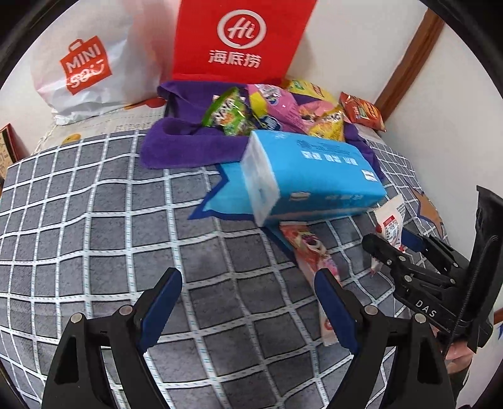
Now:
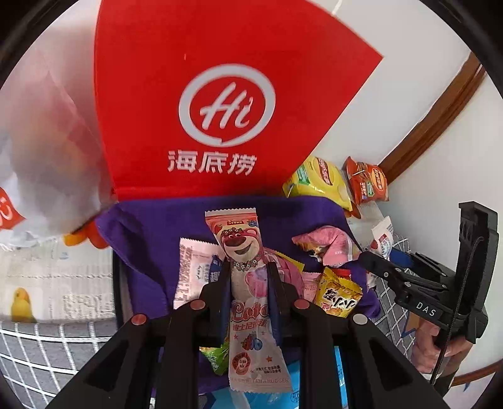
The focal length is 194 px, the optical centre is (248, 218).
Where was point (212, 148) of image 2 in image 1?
[234, 49]
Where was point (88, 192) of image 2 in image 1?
[154, 76]
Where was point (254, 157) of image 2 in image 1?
[259, 56]
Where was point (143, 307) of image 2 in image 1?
[183, 119]
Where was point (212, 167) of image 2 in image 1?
[235, 61]
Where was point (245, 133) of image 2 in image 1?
[252, 41]
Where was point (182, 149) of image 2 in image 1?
[217, 49]
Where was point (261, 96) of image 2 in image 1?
[258, 23]
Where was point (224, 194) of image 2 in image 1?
[242, 83]
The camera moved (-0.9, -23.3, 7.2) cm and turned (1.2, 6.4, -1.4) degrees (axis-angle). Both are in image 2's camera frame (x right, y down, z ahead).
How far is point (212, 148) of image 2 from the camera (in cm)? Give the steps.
In image 1: (234, 49)
Lens distortion: too large to triangulate
Estimated depth ≈ 18.0 cm
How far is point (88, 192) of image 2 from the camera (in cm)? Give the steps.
In image 1: (154, 76)
Lens distortion: too large to triangulate
Estimated depth ≈ 16.8 cm
